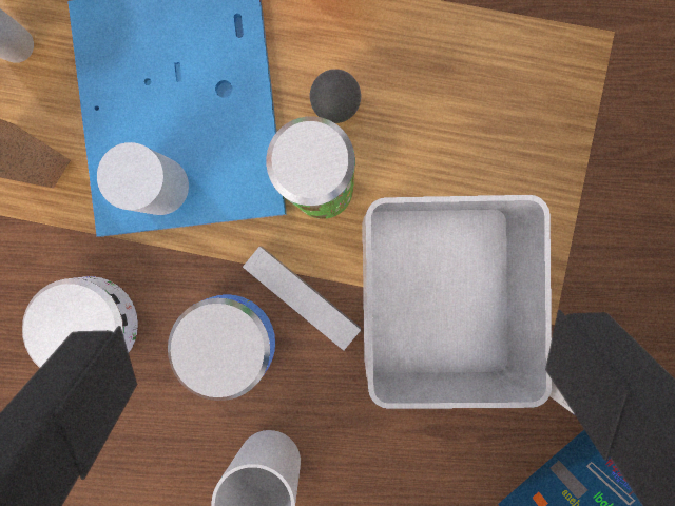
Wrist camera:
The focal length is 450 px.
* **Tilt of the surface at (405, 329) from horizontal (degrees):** 0
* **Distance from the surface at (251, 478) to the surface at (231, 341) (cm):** 13.4
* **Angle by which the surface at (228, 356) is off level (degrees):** 0
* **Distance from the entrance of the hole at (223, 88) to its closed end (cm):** 0.6
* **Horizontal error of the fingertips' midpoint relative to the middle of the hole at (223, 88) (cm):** 19.4
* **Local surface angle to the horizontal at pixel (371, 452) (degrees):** 0
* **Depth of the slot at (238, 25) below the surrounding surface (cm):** 0.6
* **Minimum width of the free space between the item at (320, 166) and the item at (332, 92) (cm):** 2.7
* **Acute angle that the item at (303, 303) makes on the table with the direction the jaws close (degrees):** 42
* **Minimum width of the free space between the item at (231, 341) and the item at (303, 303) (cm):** 1.9
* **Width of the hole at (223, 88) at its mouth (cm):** 1.5
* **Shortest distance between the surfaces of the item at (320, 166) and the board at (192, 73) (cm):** 0.8
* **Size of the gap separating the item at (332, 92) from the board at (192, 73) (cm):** 3.5
